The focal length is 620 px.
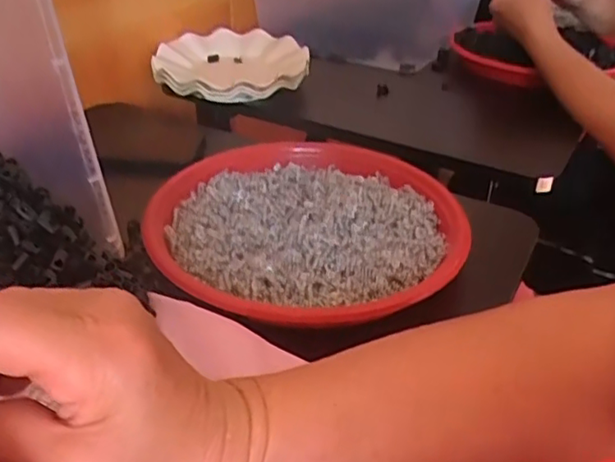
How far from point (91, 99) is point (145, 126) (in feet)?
0.40

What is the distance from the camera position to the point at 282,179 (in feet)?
1.78

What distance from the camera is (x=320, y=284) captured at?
42.8 cm

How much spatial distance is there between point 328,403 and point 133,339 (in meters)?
0.09

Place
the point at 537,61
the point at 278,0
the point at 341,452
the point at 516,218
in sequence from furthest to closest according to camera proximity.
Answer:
the point at 278,0 → the point at 537,61 → the point at 516,218 → the point at 341,452

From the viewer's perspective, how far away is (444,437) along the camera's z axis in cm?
27.5

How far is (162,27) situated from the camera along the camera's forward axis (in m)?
0.82

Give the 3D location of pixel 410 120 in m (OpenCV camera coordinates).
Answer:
(0.134, -0.143, 0.805)

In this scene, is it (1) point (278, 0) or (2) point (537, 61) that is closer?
(2) point (537, 61)

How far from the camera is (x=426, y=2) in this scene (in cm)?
75.1

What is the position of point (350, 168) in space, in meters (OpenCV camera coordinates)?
(0.039, -0.057, 0.569)

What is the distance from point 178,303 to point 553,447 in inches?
9.22

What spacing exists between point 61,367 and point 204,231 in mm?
271

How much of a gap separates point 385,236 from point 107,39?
443 mm

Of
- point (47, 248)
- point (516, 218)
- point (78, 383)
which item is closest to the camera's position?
point (78, 383)

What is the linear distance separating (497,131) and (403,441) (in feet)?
2.01

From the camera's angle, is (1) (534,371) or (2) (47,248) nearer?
(1) (534,371)

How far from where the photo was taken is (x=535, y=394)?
0.28m

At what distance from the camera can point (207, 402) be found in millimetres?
237

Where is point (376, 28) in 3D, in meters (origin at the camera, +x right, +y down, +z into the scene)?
(0.092, -0.270, 0.833)

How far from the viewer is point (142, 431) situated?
206 mm

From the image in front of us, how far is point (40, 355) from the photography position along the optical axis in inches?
7.77

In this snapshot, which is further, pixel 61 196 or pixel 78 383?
pixel 61 196
